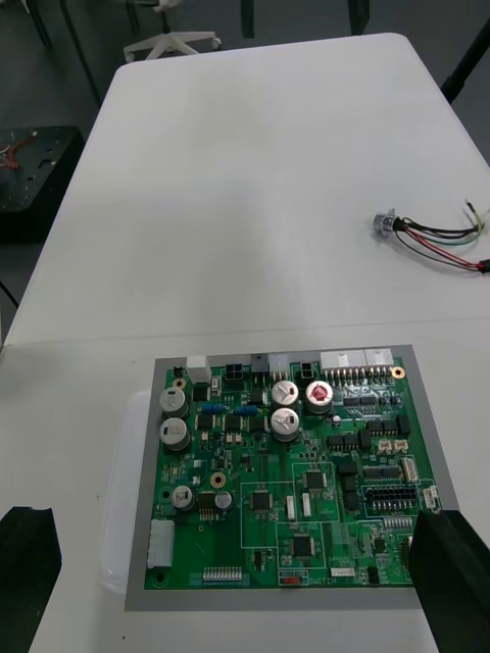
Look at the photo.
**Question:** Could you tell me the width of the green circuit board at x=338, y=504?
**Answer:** 172 mm

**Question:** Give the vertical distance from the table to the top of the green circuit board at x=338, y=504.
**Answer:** 152 mm

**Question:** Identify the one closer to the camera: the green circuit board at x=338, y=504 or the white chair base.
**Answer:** the green circuit board

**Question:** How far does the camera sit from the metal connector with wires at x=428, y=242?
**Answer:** 551 mm

